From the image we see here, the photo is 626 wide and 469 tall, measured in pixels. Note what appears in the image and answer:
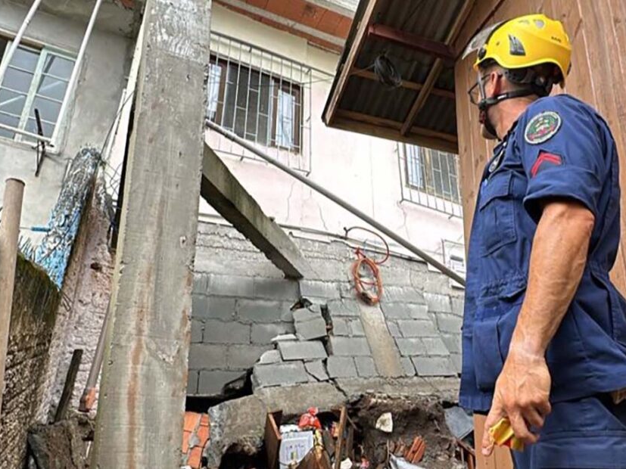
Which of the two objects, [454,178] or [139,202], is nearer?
[139,202]

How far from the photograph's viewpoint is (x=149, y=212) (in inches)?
50.7

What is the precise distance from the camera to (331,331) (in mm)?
4086

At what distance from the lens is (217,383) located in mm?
3555

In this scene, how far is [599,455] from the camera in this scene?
0.71 m

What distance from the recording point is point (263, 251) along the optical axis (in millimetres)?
3910

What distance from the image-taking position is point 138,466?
3.60ft

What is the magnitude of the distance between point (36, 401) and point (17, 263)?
1252 mm

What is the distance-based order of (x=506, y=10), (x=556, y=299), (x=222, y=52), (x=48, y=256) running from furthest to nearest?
1. (x=222, y=52)
2. (x=48, y=256)
3. (x=506, y=10)
4. (x=556, y=299)

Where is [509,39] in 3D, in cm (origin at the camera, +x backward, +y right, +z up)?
(-112, 50, 49)

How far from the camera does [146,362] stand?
117 cm

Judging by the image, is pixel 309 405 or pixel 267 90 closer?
pixel 309 405

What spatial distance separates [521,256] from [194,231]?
0.89m

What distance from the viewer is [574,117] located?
2.88ft

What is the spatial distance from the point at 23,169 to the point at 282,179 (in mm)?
2532

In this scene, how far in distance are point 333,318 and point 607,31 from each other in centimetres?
311

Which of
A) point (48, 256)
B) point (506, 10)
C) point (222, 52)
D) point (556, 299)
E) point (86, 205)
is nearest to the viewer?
point (556, 299)

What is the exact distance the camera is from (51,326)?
98.9 inches

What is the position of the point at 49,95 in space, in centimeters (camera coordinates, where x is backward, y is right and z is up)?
(-488, -287, 151)

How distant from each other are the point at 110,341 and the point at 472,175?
6.00ft

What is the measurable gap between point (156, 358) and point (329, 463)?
2.44 m

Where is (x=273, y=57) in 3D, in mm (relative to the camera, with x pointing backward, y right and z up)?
(-5649, -498, 2233)
